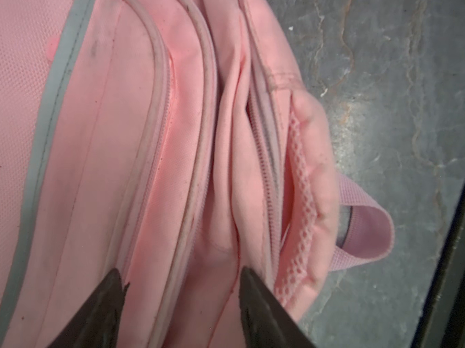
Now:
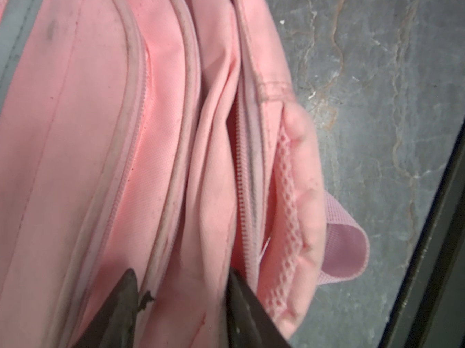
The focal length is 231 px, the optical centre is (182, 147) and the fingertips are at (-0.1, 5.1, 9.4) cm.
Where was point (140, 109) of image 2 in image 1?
[166, 104]
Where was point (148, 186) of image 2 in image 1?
[175, 171]
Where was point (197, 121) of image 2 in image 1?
[217, 112]
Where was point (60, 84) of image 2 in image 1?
[102, 89]
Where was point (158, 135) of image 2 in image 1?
[182, 128]
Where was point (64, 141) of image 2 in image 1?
[106, 135]
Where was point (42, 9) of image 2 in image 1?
[87, 32]
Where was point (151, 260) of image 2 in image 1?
[180, 235]
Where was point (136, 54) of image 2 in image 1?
[160, 59]
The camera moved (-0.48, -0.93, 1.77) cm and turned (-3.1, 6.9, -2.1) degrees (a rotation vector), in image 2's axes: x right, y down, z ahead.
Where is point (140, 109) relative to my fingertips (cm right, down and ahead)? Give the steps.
Same point in image 1: (166, 104)
Lens distortion: small, but non-square pixels can throw off triangulation
Estimated depth ≈ 9.7 cm
Right of the camera = (x - centre x) * depth / focal length = (140 - 182) * 9.7 / 231 = -1.8 cm
Down from the camera = (y - centre y) * depth / focal length = (109 - 147) * 9.7 / 231 = -1.6 cm
From the fingertips = (right, down, depth) - fingertips = (-1.8, -1.6, 9.7) - (-0.1, 5.1, 9.4) = (-1.7, -6.7, 0.3) cm
Between the fingers? no
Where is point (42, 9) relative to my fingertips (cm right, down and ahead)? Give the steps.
Same point in image 1: (87, 32)
Lens distortion: small
With the camera's turn undone = (87, 32) rotated by (3.1, -6.9, 2.1) degrees = (54, 4)
Shift in x = 54 - 42 = 12 px
Pixels from centre = 54 - 182 = -128 px
Depth = (focal length * move right - pixels from centre * move ahead) / shift = (231 * (-0.48) - (-128) * 1.77) / 12 = (-110.88 - (-226.56)) / 12 = 115.68 / 12 = 9.6 cm
Right of the camera ≈ -5.9 cm
Down from the camera ≈ -5.4 cm
From the fingertips = (right, down, depth) - fingertips = (-5.9, -5.4, 9.6) - (-0.1, 5.1, 9.4) = (-5.8, -10.5, 0.2) cm
Between the fingers? no
